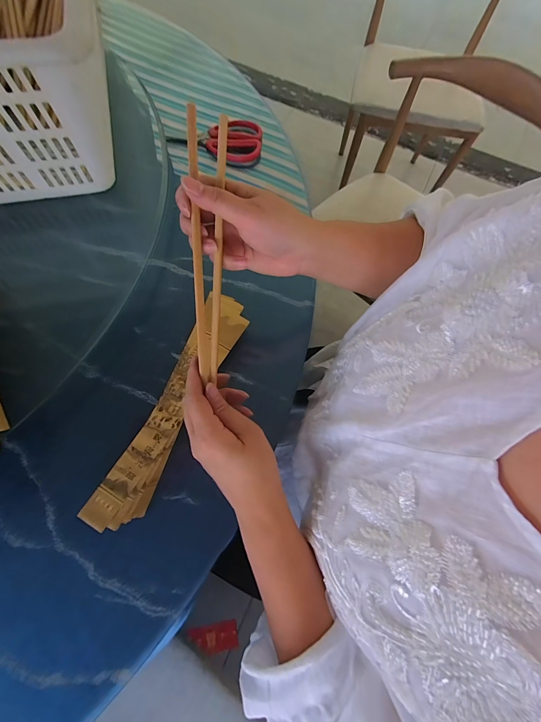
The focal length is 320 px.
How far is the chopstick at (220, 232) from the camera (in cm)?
26.7
